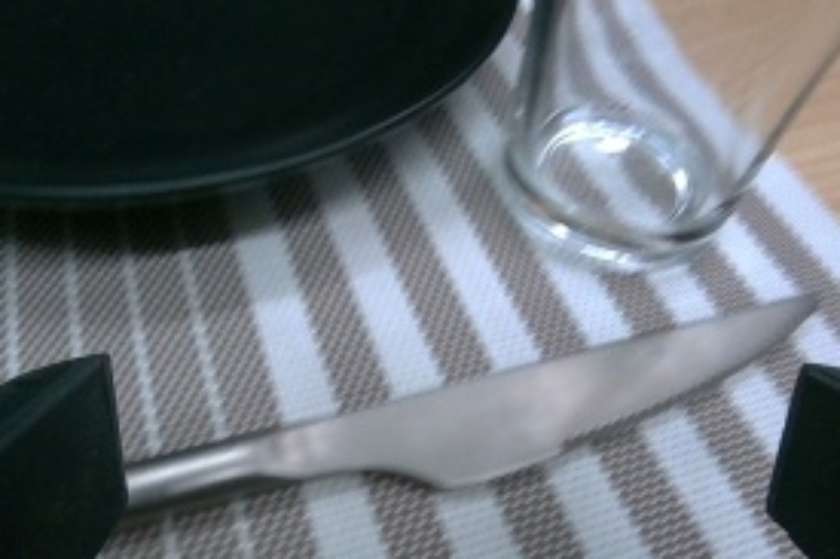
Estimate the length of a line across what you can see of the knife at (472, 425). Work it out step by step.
Physical size ~ 1.9 cm
Edges: (462, 386), (486, 480)
Size in the image = sqrt((486 - 462)**2 + (480 - 386)**2) = 97 px
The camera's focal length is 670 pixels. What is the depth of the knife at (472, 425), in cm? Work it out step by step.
Distance from the camera = focal length * physical size / size in the image = 670 * 1.9 / 97 = 13.1 cm
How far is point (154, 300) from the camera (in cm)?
14.6
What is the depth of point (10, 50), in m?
0.185
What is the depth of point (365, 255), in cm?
15.6
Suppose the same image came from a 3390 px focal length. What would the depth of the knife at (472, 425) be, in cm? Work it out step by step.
Distance from the camera = focal length * physical size / size in the image = 3390 * 1.9 / 97 = 66.4 cm
